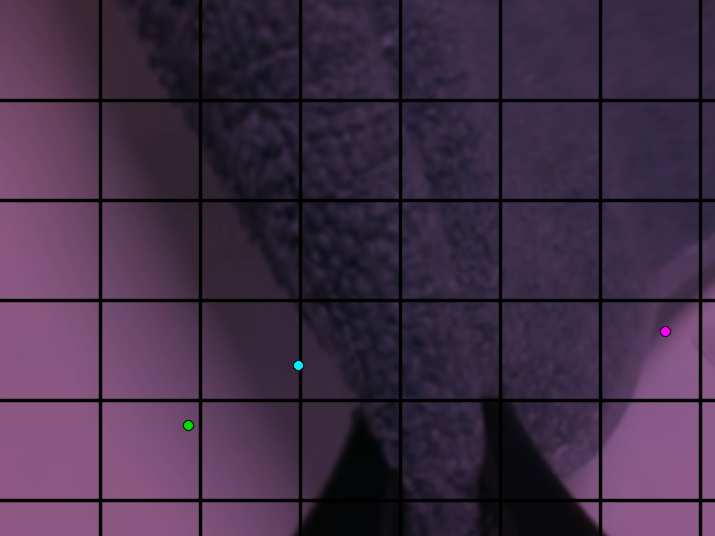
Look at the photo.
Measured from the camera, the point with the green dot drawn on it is 245 millimetres away.
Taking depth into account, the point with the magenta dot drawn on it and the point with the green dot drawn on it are 137 millimetres apart.
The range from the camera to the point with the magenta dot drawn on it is 266 millimetres.
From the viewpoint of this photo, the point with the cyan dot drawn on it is 245 millimetres away.
